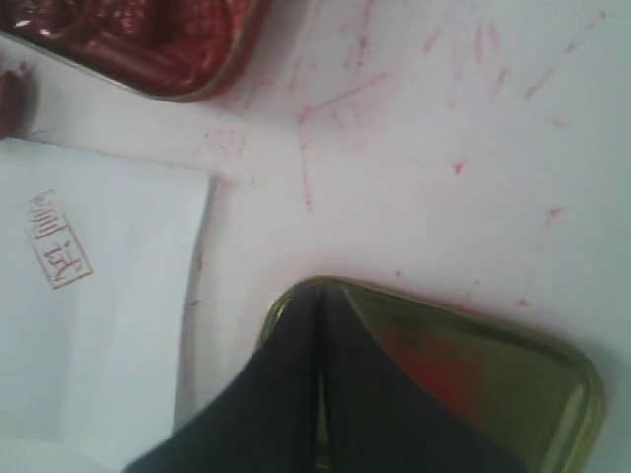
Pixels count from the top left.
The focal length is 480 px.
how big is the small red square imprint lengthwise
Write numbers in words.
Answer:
Four centimetres
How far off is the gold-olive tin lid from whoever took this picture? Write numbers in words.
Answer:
Eighteen centimetres
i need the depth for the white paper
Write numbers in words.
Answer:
Twenty-one centimetres
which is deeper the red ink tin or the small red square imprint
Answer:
The small red square imprint
